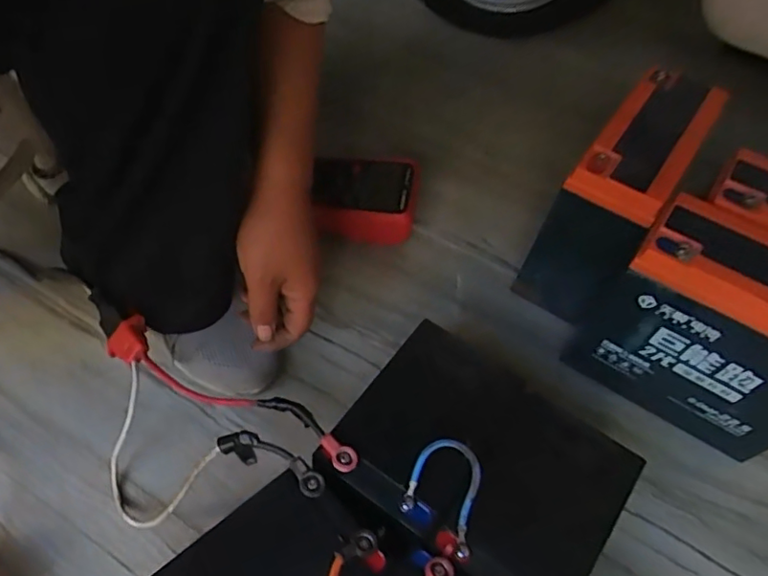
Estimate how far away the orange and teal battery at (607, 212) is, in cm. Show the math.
Opposite edges: (685, 75), (543, 309)
True span ≈ 26.5 cm
Span in pixels = √((685 − 543)² + (309 − 75)²) = 274 px
Focal length ≈ 580 px
Distance = focal length × true span ÷ span in pixels = 580 × 26.5 ÷ 274 = 56.1 cm
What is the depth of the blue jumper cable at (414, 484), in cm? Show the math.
Opposite edges: (439, 439), (462, 545)
True span ≈ 7.3 cm
Span in pixels = √((462 − 439)² + (545 − 439)²) = 108 px
Distance = focal length × true span ÷ span in pixels = 580 × 7.3 ÷ 108 = 39.2 cm
